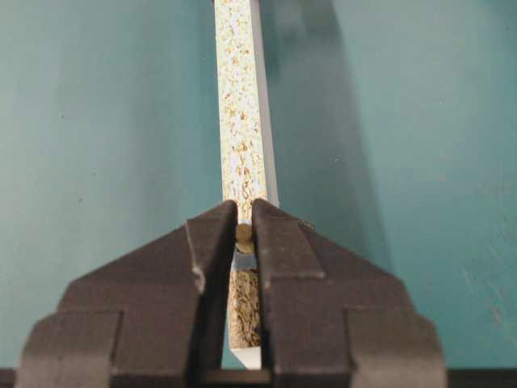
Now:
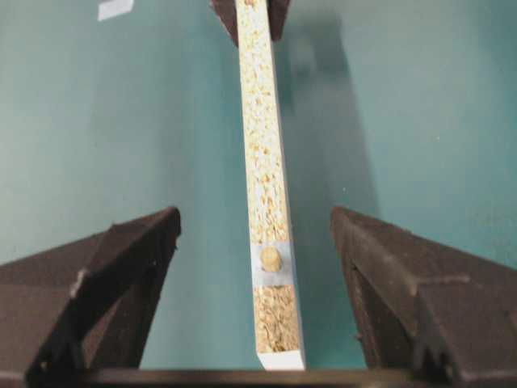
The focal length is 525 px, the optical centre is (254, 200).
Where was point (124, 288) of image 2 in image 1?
on the gripper
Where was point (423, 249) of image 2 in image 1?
on the gripper
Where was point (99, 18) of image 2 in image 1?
out of view
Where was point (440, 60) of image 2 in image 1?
out of view
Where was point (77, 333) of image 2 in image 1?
on the gripper
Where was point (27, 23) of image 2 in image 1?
out of view
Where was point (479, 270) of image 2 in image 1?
on the gripper
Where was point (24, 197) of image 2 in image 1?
out of view
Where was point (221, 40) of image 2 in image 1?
out of view
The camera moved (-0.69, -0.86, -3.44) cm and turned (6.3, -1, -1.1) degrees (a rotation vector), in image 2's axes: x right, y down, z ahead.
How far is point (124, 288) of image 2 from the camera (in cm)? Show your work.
In image 1: it moves with the camera, so can't triangulate
Depth by eye ≈ 11.8 cm
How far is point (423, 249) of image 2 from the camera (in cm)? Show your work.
In image 1: it moves with the camera, so can't triangulate
Depth by eye ≈ 10.6 cm
